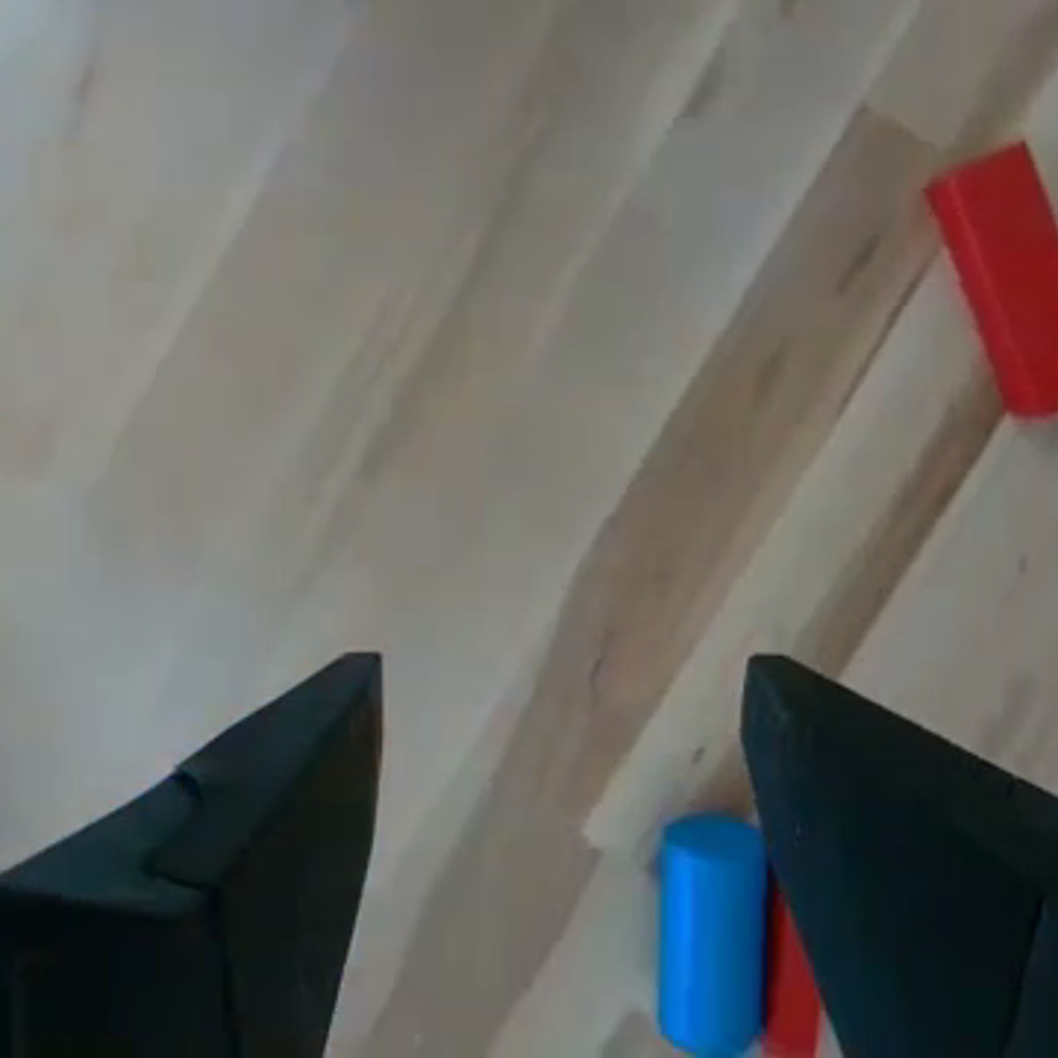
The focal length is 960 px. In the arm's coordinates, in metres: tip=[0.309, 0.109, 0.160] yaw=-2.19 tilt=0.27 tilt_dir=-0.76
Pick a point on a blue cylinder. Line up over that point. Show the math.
Blue cylinder: at (709, 1000)
Going straight down, the gripper lands at: (505, 555)
Offset right in the image ~ 0.059 m
Offset up in the image ~ -0.131 m
Image right, in the arm's axes = (cos(yaw), sin(yaw)) = (cos(-2.19), sin(-2.19)) = (-0.580, -0.814)
Image up, in the arm's axes = (-sin(yaw), cos(yaw)) = (0.814, -0.580)
Move = offset right * image right + offset up * image up = 0.059 * (-0.580, -0.814) + (-0.131) * (0.814, -0.580) = (-0.141, 0.028) m
Goal = tip + move = (0.309, 0.109) + (-0.141, 0.028) = (0.168, 0.137) m
Length of the move = sqrt((-0.141)**2 + 0.028**2) = 0.144 m
Lined up before moving (within 0.02 m)? 0.144 >= 0.02, so no
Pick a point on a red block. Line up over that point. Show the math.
Red block: at (991, 204)
Going straight down, the gripper lands at: (505, 555)
Offset right in the image ~ 0.136 m
Offset up in the image ~ 0.099 m
Image right, in the arm's axes = (cos(yaw), sin(yaw)) = (cos(-2.19), sin(-2.19)) = (-0.580, -0.814)
Image up, in the arm's axes = (-sin(yaw), cos(yaw)) = (0.814, -0.580)
Move = offset right * image right + offset up * image up = 0.136 * (-0.580, -0.814) + 0.099 * (0.814, -0.580) = (0.002, -0.168) m
Goal = tip + move = (0.309, 0.109) + (0.002, -0.168) = (0.311, -0.059) m
Length of the move = sqrt(0.002**2 + (-0.168)**2) = 0.168 m
Lined up before moving (within 0.02 m)? 0.168 >= 0.02, so no
